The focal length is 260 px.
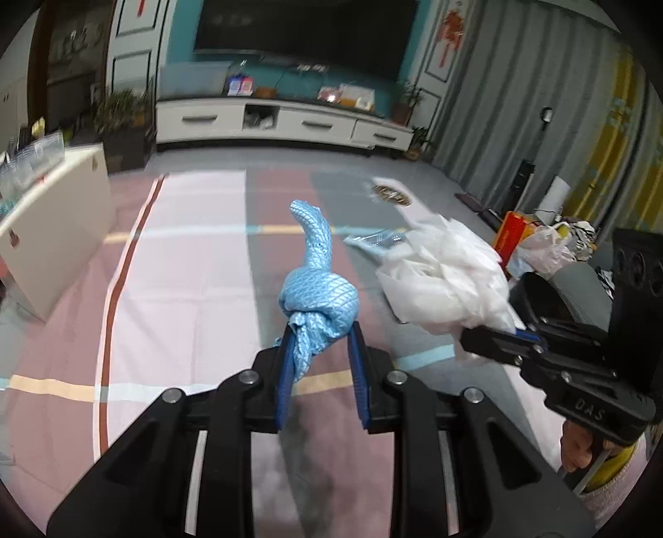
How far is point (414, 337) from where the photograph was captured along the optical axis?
25.8 centimetres

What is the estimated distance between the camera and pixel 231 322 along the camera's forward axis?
0.22 m

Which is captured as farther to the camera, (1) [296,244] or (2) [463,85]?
(2) [463,85]

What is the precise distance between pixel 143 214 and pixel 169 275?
139mm

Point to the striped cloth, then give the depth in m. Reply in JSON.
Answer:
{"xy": [187, 290], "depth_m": 0.235}

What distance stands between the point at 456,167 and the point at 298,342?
2741mm

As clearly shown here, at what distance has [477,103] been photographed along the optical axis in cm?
174.4

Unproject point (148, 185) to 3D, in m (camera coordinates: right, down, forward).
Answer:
(-0.300, -0.141, 0.352)

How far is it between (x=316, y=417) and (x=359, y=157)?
207.9cm

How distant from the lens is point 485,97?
1.64 meters

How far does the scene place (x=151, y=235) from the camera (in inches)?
10.87

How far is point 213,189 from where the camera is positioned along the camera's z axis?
1.238ft

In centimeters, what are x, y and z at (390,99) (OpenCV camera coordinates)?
(63.7, -153.8, 191.9)

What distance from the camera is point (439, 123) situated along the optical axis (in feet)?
7.27

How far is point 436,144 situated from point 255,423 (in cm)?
297.2

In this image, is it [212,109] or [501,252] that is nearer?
[501,252]

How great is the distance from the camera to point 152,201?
0.32m

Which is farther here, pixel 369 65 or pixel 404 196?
pixel 369 65
